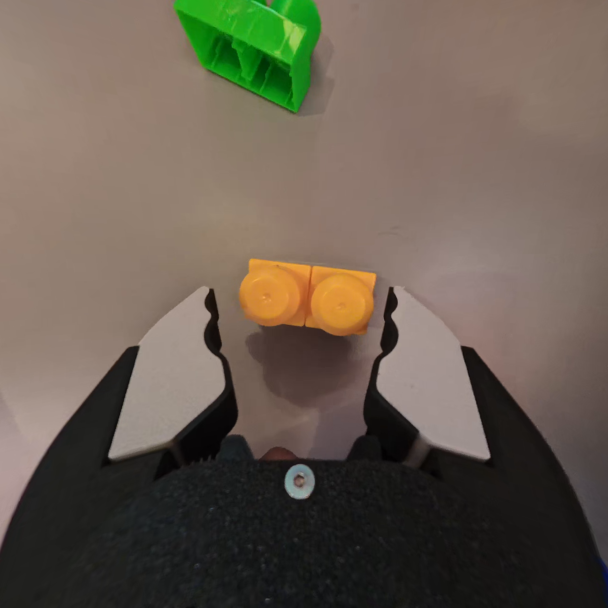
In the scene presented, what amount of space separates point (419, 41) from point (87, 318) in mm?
271

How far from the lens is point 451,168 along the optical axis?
148 mm

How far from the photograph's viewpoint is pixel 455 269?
0.511 feet

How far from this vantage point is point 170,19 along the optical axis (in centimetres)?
15.0

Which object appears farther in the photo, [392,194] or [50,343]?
[50,343]

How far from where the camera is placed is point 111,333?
7.13 inches

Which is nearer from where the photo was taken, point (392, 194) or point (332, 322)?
point (332, 322)

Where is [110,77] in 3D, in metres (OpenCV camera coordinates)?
(-0.120, -0.140, 0.158)

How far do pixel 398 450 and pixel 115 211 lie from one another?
20.7cm

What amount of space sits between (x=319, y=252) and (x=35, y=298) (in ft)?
0.67

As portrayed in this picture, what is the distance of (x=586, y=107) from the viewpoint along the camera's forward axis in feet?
0.45

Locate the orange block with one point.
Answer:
(303,297)

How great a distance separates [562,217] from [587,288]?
45 millimetres

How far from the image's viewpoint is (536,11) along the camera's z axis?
0.13m

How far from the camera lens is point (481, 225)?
15.1 centimetres

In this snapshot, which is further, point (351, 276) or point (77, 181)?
point (77, 181)

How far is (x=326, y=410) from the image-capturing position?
0.17m

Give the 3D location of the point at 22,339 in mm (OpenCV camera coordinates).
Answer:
(-207, 26, 188)
